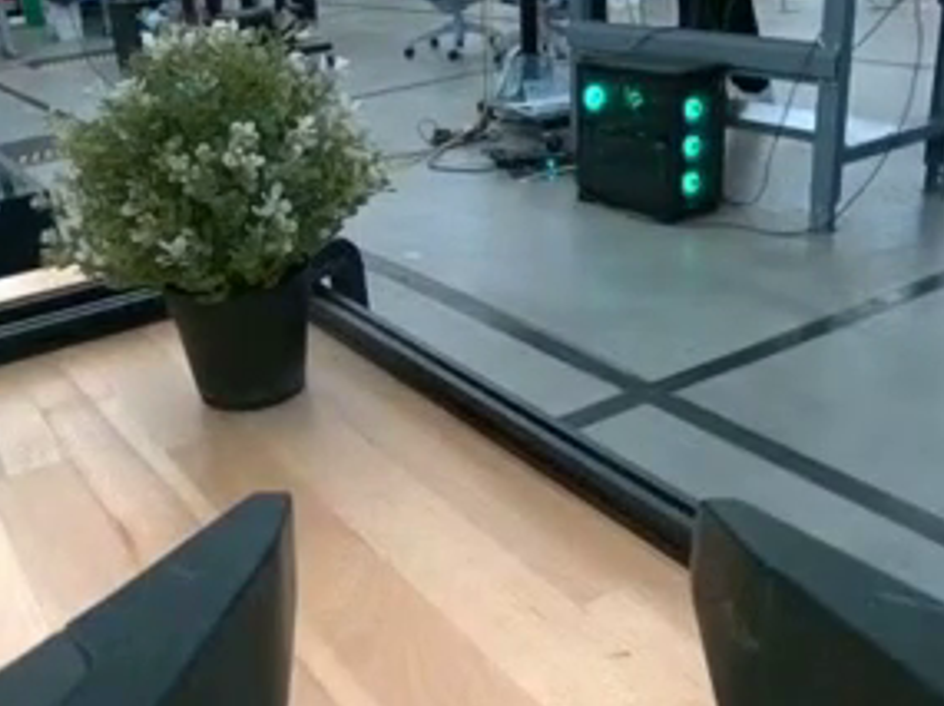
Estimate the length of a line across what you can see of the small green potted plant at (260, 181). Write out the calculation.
Real size: about 14.5 cm
Endpoints: (153, 286), (343, 101)
Apparent size = sqrt((343 - 153)^2 + (286 - 101)^2) = 265 px
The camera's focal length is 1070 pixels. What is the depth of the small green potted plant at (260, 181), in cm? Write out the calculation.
Depth = focal length * real size / apparent size = 1070 * 14.5 / 265 = 58.5 cm
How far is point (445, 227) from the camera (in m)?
3.957
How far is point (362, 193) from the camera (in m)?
0.587
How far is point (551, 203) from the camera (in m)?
4.151
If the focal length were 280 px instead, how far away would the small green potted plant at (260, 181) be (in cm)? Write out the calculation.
Depth = focal length * real size / apparent size = 280 * 14.5 / 265 = 15.3 cm
